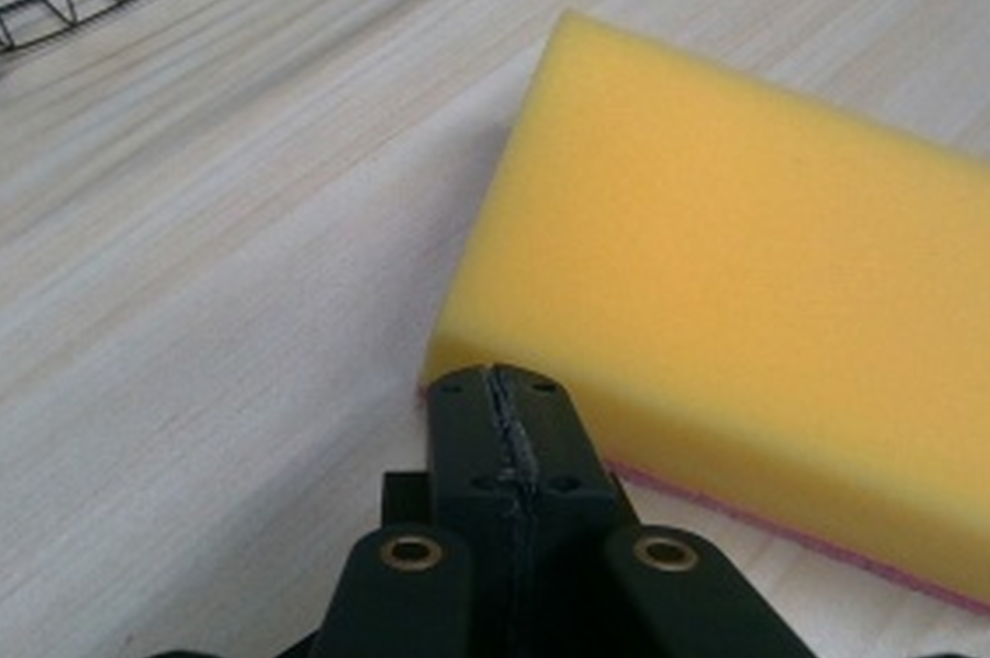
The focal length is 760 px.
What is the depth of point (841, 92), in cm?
17.9
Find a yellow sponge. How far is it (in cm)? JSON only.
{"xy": [834, 316], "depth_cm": 12.0}
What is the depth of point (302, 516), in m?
0.128
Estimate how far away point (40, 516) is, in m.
0.124
